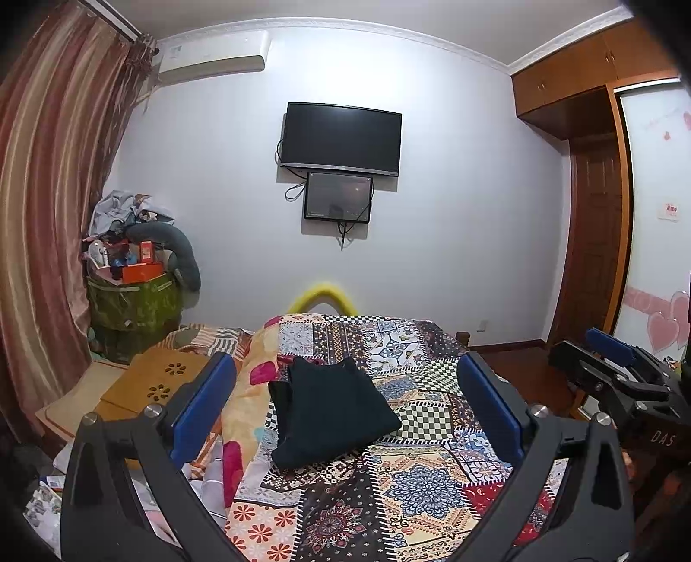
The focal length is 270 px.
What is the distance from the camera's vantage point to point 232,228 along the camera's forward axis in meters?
1.565

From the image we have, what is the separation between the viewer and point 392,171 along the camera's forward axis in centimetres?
153.1

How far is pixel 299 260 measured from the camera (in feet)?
5.461

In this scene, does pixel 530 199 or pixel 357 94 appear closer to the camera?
pixel 357 94

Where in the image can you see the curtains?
(48, 207)

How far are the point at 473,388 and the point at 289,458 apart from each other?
44.9 cm

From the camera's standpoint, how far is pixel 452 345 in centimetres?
87.9

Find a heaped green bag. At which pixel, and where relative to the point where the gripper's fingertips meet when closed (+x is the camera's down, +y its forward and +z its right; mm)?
(131, 298), offset (72, 991, -1199)

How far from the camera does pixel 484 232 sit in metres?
1.777

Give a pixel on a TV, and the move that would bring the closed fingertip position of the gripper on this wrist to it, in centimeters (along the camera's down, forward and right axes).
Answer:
(341, 138), offset (-88.6, 132.0, -3.3)

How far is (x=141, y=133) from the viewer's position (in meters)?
1.300

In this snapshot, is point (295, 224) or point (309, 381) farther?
point (295, 224)

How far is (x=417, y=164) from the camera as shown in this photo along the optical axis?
1608mm

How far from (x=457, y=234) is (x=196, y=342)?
5.620 feet

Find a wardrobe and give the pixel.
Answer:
[600, 181]

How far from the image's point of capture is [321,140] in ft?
4.725

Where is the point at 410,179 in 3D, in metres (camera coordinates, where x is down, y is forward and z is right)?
(-0.657, 1.626, 0.415)

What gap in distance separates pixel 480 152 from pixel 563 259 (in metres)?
1.308

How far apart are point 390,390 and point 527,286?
195.4 cm

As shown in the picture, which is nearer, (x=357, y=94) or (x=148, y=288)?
(x=148, y=288)

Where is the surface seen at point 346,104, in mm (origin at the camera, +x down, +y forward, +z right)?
(-1137, 1461, -5)

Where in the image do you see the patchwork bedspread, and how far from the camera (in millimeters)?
[402,487], 319 millimeters

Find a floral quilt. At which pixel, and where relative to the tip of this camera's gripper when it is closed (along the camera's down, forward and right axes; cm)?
(245, 411), offset (29.5, 44.5, -25.3)
